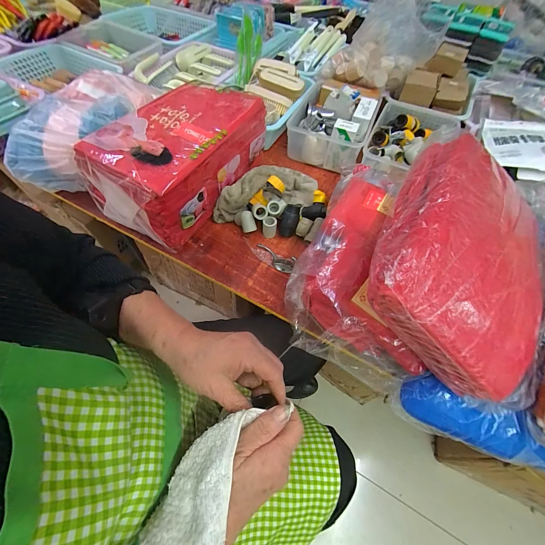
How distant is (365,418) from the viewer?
0.849m

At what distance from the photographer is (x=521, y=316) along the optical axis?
279mm

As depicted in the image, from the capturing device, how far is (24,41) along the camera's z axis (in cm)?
79.5

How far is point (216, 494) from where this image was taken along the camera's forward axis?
0.675 ft

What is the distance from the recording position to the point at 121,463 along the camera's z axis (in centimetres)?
19.2

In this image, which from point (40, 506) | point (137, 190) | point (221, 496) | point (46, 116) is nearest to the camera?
point (40, 506)

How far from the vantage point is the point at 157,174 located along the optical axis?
39.0 centimetres

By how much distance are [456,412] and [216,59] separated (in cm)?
102.2

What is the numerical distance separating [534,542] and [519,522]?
4.2 cm

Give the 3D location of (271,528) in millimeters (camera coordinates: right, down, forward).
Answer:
(-1, 311, 318)

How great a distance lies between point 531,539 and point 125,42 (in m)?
1.890

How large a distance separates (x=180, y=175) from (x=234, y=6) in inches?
31.63

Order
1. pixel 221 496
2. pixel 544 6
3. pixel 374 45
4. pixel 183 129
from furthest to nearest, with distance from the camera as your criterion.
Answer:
pixel 544 6 → pixel 374 45 → pixel 183 129 → pixel 221 496

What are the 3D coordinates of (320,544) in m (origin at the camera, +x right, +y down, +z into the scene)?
(0.120, 0.676, 0.650)

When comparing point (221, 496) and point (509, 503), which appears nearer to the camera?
point (221, 496)

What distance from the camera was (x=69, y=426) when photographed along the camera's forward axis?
0.564 feet

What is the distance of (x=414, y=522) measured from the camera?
0.670 m

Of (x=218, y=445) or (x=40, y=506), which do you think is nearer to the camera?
(x=40, y=506)

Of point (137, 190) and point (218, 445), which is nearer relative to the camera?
point (218, 445)

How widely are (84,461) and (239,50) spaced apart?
3.172ft

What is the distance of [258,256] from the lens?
0.498m

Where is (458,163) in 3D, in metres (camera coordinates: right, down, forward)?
(0.235, -0.138, 0.329)

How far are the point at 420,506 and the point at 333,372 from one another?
39.6 cm
